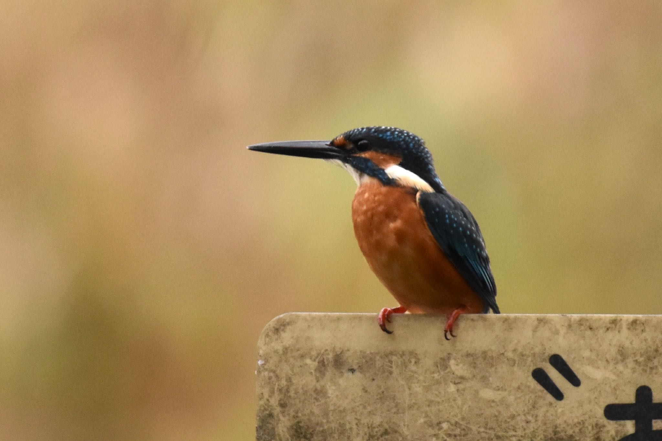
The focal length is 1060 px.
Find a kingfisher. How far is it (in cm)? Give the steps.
Pixel: (408, 223)
Opposite edges: (341, 134), (476, 313)
Apparent span = sqrt((476 - 341)^2 + (313 - 134)^2) = 224 px
True span: about 10.2 cm
Distance = focal length * true span / apparent span = 1060 * 10.2 / 224 = 48.3 cm
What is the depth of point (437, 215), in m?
0.476
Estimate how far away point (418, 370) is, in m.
0.388
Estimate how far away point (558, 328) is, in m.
0.382
